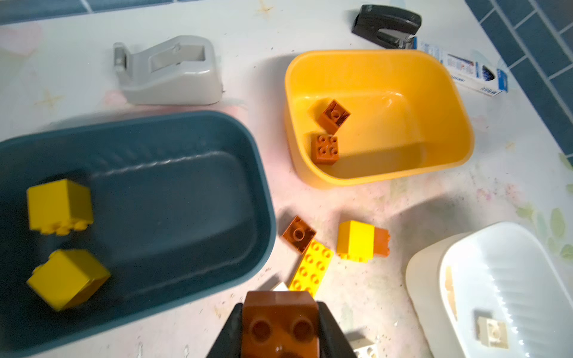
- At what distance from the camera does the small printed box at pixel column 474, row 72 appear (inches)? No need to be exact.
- ~15 in
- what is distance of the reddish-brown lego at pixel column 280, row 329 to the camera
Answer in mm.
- ~78 mm
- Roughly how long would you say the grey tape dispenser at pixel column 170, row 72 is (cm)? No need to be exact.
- ~11 cm
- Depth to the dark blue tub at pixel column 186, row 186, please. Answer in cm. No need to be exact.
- ~24 cm
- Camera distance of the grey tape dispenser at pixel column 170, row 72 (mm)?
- ~224 mm
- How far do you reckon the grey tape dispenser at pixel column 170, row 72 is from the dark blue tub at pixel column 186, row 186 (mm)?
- ~120 mm
